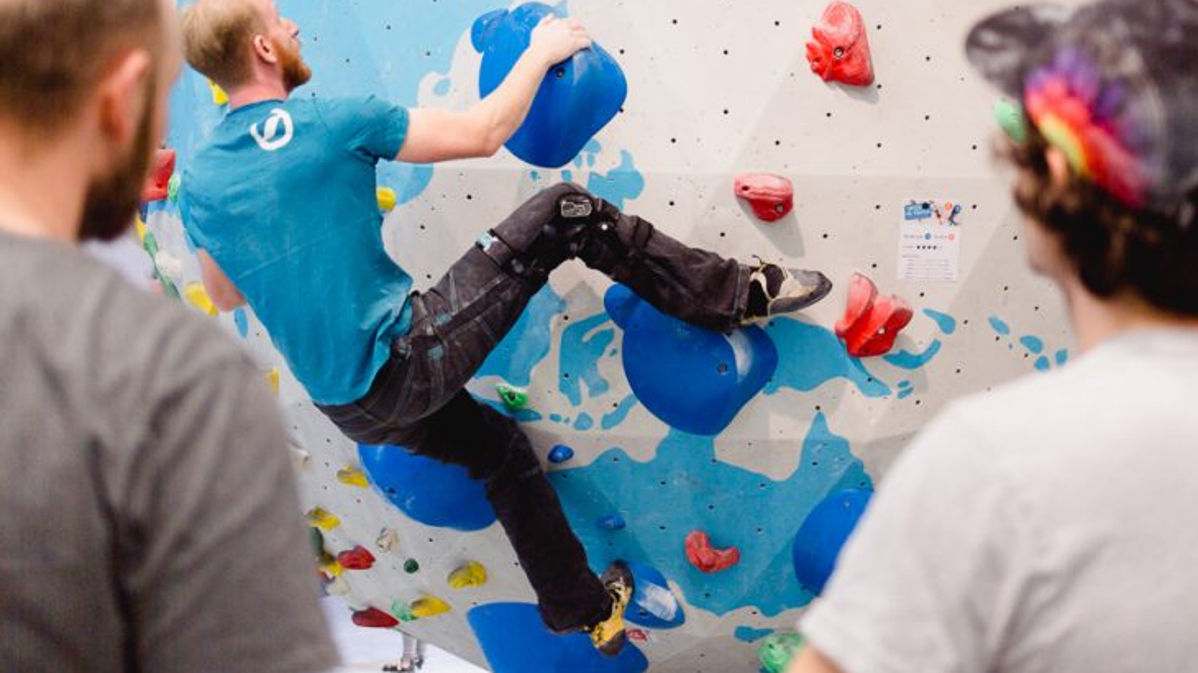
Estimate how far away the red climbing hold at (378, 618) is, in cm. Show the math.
Endpoints: (351, 618), (398, 620)
Physical span ≈ 12.4 cm
Apparent span = √((398 − 351)² + (620 − 618)²) = 47 px
Focal length ≈ 1530 px
Distance = focal length × physical span / apparent span = 1530 × 12.4 / 47 = 403.7 cm
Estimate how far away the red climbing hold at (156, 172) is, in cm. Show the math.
Endpoints: (168, 147), (153, 202)
Physical span ≈ 14.2 cm
Apparent span = √((168 − 153)² + (202 − 147)²) = 57 px
Distance = focal length × physical span / apparent span = 1530 × 14.2 / 57 = 381.2 cm
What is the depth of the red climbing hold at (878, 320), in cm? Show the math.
Endpoints: (891, 295), (852, 357)
Physical span ≈ 14.9 cm
Apparent span = √((891 − 852)² + (357 − 295)²) = 73 px
Distance = focal length × physical span / apparent span = 1530 × 14.9 / 73 = 312.3 cm
